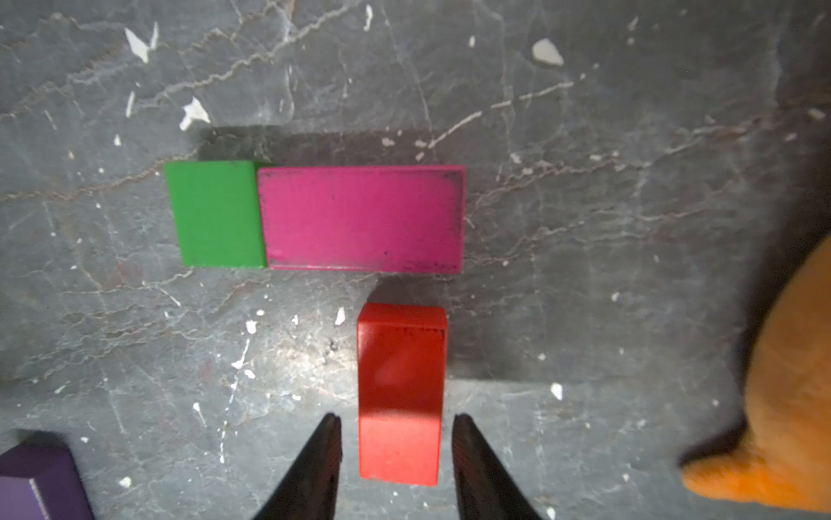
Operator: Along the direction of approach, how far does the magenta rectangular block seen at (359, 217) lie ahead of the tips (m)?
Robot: 0.019 meters
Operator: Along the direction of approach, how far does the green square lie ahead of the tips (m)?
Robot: 0.023 meters
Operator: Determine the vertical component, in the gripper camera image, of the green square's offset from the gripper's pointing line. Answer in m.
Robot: 0.064 meters up
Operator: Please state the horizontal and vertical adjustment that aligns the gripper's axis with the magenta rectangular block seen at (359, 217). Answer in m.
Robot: 0.013 meters left, then 0.060 meters up
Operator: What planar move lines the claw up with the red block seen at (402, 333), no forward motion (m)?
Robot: 0.001 meters left, then 0.032 meters up
